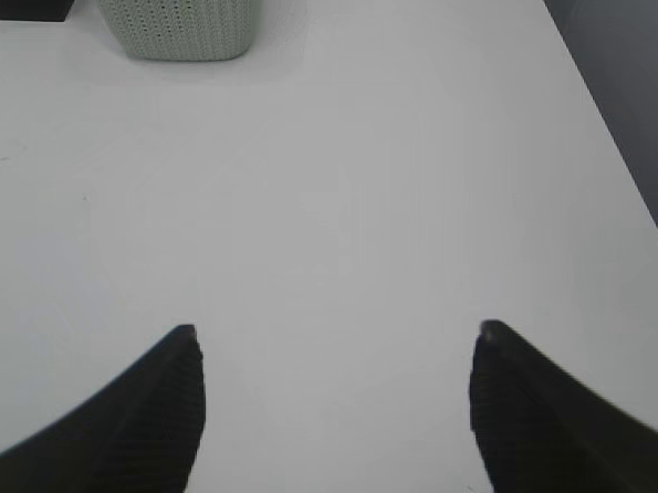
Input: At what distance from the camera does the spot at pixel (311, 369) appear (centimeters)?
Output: About 34.8 centimeters.
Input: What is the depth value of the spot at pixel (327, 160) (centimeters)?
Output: About 45.1 centimeters from the camera.
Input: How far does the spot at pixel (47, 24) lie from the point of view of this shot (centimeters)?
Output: 54.5 centimeters.
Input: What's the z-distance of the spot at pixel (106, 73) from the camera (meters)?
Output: The spot at pixel (106, 73) sits about 0.506 meters away.
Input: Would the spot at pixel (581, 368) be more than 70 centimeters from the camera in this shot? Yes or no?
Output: no
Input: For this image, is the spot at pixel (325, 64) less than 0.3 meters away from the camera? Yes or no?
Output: no
